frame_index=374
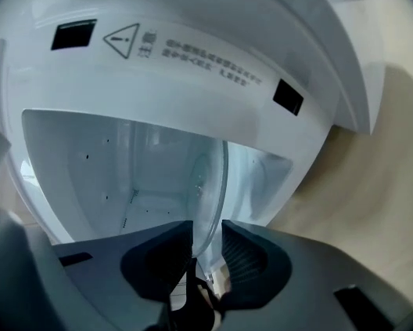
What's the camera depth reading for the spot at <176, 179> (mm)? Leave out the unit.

359

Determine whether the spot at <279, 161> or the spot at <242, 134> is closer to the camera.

spot at <242, 134>

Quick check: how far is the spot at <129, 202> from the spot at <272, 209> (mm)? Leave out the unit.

331

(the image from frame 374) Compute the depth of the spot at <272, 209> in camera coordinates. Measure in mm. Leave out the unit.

121

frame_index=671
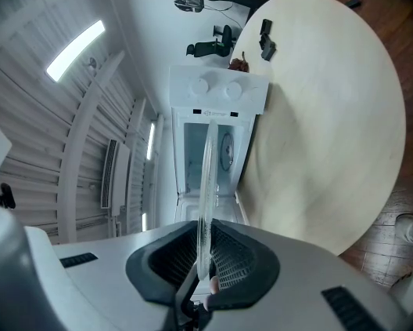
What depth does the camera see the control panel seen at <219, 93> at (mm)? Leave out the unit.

250

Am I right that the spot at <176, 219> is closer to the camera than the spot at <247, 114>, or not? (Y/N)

N.

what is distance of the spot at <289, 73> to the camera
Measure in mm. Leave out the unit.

184

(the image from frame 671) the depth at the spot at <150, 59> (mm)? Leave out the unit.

2047

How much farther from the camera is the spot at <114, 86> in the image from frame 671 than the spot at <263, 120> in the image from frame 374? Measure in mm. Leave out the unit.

2009

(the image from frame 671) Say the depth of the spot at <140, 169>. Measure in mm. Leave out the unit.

3844

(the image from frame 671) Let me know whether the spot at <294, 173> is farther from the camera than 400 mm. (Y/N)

N.

